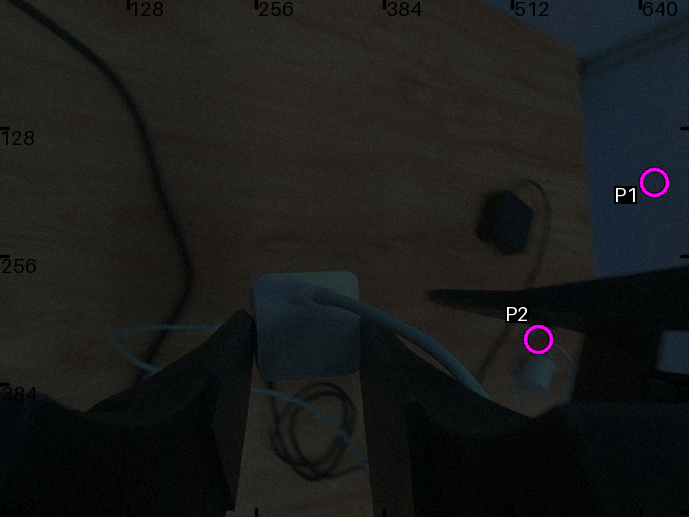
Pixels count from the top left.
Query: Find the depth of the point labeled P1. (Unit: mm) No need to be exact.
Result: Approximately 736 millimetres
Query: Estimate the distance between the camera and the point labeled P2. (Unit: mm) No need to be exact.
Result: Approximately 623 millimetres
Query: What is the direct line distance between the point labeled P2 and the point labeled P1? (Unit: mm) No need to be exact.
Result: Approximately 330 millimetres
